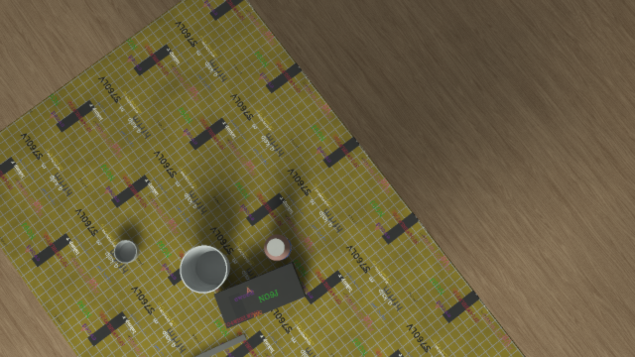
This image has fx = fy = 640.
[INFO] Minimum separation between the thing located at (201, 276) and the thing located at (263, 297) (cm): 1
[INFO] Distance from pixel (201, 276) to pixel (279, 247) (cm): 20
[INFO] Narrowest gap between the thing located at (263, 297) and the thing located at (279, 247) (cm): 1
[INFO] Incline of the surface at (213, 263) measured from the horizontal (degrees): 0
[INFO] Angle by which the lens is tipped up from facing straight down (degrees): 6
